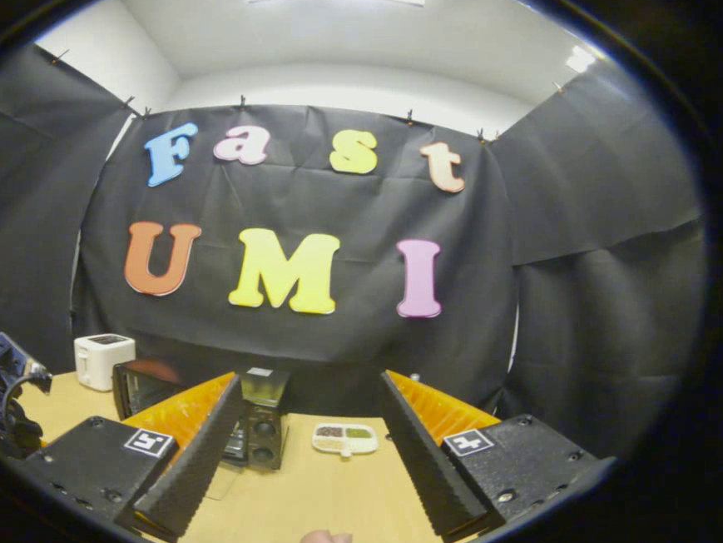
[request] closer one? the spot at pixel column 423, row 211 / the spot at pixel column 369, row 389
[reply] the spot at pixel column 369, row 389
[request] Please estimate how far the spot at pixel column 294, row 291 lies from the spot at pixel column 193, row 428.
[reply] around 30.5 inches
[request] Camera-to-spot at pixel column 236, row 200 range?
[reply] around 33.3 inches
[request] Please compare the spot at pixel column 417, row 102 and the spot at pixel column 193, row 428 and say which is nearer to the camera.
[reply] the spot at pixel column 193, row 428
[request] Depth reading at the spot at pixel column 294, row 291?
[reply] around 32.8 inches
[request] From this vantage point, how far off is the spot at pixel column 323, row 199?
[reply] around 35.8 inches
